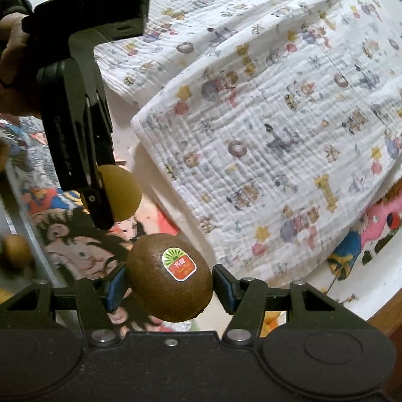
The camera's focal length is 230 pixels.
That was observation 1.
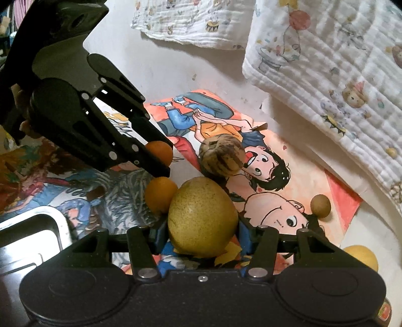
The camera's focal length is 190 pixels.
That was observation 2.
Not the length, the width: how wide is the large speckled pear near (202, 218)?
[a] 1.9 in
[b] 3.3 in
a
